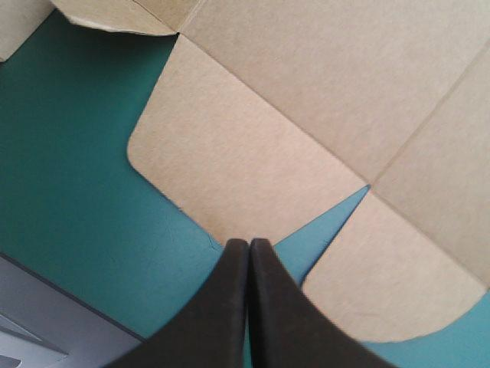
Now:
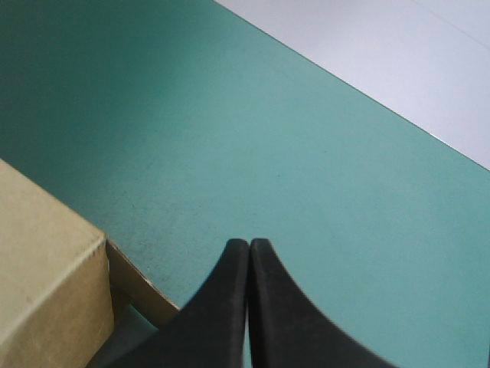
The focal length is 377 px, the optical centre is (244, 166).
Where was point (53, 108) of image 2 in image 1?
out of view
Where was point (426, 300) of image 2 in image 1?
out of view
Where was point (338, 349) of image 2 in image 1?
on the gripper
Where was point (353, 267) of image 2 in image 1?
out of view
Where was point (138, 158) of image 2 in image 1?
out of view
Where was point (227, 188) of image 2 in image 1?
out of view
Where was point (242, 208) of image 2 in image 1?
out of view
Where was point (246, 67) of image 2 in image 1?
out of view
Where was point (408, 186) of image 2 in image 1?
out of view
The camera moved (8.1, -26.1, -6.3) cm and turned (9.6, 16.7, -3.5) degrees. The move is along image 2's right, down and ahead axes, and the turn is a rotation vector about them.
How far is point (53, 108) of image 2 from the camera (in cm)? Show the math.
Match in image 1: out of view, so can't triangulate
Depth ≈ 45.4 cm
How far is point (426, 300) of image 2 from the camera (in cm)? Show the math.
Match in image 1: out of view, so can't triangulate
Depth ≈ 50.7 cm
